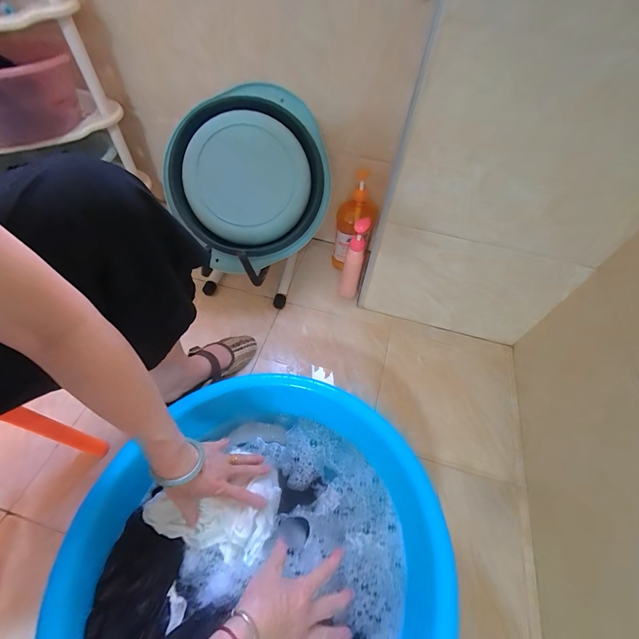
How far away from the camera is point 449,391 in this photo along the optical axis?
72.8 cm

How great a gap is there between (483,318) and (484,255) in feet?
0.63

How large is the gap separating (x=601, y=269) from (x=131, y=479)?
2.931 ft

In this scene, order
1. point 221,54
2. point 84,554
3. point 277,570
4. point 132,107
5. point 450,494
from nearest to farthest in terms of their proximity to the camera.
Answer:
point 277,570 → point 84,554 → point 450,494 → point 221,54 → point 132,107

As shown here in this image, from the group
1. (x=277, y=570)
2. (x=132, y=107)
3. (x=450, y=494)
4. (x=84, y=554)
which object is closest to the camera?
(x=277, y=570)

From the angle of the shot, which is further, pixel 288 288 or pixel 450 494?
pixel 288 288

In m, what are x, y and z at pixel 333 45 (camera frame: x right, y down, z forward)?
(0.035, -0.686, 0.777)

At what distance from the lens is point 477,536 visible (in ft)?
1.84

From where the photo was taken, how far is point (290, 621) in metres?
0.33

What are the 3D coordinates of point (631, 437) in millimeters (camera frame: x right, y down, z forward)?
(461, 174, 458)

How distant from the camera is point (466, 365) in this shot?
30.19 inches

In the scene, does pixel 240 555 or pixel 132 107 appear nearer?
pixel 240 555

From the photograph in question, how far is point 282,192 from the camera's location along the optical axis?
2.272ft

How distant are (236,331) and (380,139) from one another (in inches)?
22.19

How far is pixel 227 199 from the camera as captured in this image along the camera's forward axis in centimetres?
68.0

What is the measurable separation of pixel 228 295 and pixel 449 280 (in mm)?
568

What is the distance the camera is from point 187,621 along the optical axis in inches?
16.27

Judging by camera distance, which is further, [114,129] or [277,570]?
[114,129]

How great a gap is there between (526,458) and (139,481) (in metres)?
0.71

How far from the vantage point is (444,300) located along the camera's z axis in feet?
2.48

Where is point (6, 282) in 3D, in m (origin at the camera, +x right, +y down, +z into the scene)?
(-0.226, -0.027, 0.224)

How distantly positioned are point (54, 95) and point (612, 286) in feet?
4.06

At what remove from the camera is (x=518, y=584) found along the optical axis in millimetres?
523
